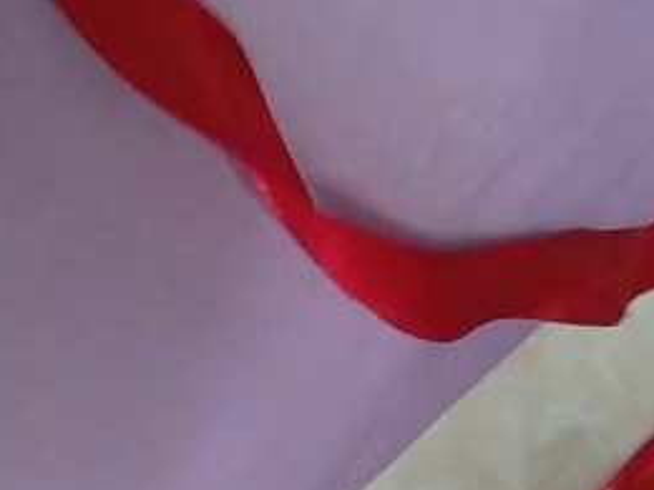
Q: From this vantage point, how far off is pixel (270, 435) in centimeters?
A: 19.1
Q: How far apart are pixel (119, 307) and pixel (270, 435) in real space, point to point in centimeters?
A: 4.4
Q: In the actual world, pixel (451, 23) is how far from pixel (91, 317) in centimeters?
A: 8.0
